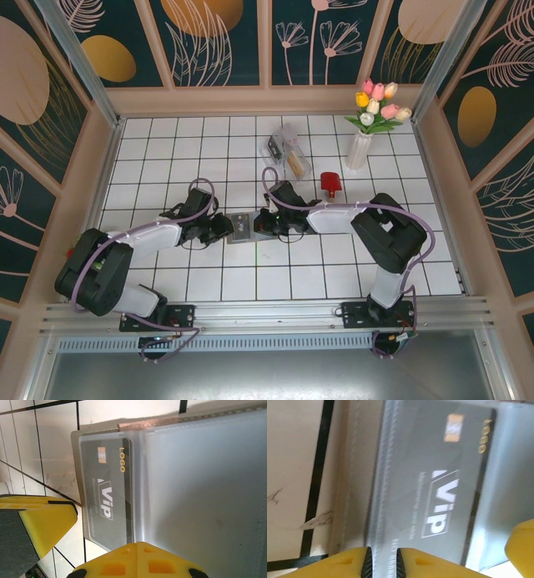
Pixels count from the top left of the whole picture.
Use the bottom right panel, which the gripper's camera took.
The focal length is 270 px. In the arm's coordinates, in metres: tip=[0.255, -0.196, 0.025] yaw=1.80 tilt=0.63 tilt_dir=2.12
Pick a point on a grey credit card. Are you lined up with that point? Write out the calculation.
Grey credit card: pixel (435, 481)
Spot straight below the gripper: (368, 544)
Error right in the image ≈ 0.031 m
Error up in the image ≈ 0.020 m
Image right, in the arm's axes = (cos(yaw), sin(yaw)) = (cos(1.80), sin(1.80)) = (-0.227, 0.974)
Image up, in the arm's axes = (-sin(yaw), cos(yaw)) = (-0.974, -0.227)
Move = error right × image right + error up × image up = 0.031 × (-0.227, 0.974) + 0.020 × (-0.974, -0.227) = (-0.027, 0.026) m
Goal = tip + move = (0.255, -0.196) + (-0.027, 0.026) = (0.228, -0.170) m
Distance to move = √((-0.027)² + 0.026²) = 0.037 m
Lined up (within 0.02 m)? 0.037 ≥ 0.02, so no
